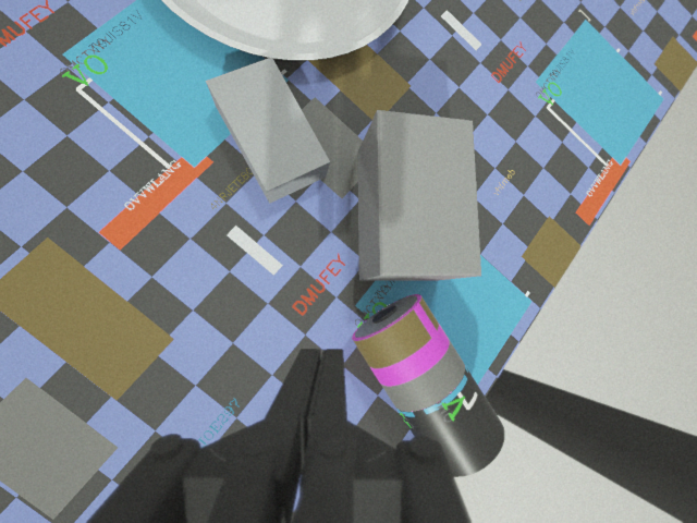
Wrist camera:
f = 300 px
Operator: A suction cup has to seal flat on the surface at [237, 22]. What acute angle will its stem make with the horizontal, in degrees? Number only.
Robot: 88
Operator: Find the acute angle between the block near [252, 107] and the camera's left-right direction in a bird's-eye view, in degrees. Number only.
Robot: 60
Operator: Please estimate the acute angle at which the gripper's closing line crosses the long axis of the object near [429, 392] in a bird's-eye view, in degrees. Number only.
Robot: 57
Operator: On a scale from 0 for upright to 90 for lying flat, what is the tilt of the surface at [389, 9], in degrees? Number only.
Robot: 56
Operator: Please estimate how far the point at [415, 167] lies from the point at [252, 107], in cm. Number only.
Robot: 7.0
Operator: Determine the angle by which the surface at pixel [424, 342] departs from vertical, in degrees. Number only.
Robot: 79
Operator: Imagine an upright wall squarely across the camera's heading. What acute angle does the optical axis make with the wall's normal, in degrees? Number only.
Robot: 78
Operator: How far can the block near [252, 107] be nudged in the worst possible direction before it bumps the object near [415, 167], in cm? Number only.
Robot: 1.5
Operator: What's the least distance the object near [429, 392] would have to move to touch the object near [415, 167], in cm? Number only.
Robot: 0.7
